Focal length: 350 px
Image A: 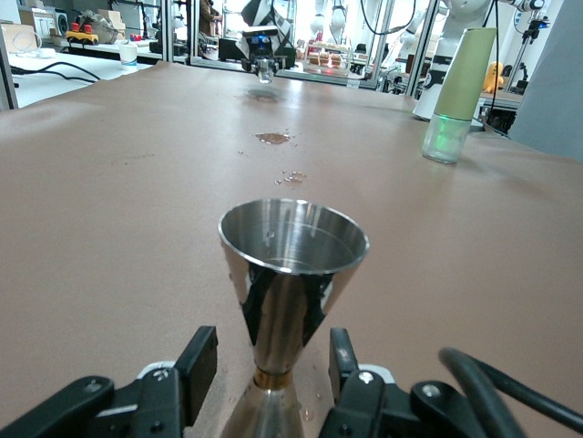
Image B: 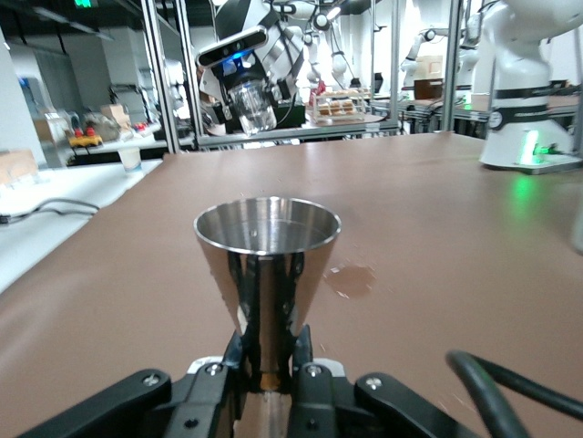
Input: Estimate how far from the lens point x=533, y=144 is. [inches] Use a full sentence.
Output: The distance between the camera and point x=533, y=144 comes out to 32.3 inches.
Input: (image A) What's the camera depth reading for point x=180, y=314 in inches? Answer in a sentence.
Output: From the look of it, point x=180, y=314 is 9.3 inches from the camera.
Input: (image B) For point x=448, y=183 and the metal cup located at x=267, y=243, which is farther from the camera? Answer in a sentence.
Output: When point x=448, y=183 and the metal cup located at x=267, y=243 are compared by camera distance, the farther is point x=448, y=183.
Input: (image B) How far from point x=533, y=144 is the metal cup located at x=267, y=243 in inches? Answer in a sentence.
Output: Measured in 3D, the distance from the metal cup located at x=267, y=243 to point x=533, y=144 is 36.2 inches.
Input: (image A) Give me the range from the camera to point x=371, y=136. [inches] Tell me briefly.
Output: The depth of point x=371, y=136 is 31.7 inches.
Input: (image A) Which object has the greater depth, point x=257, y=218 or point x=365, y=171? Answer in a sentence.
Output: Looking at point x=257, y=218 and point x=365, y=171, the one further back is point x=365, y=171.
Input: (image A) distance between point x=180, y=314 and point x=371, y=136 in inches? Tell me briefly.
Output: Between point x=180, y=314 and point x=371, y=136, the distance is 26.6 inches.
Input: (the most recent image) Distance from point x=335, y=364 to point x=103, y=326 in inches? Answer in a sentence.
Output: Measured in 3D, the distance from point x=103, y=326 to point x=335, y=364 is 13.1 inches.
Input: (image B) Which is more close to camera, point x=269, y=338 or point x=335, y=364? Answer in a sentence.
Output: From the camera's viewpoint, the closer of point x=269, y=338 and point x=335, y=364 is point x=269, y=338.
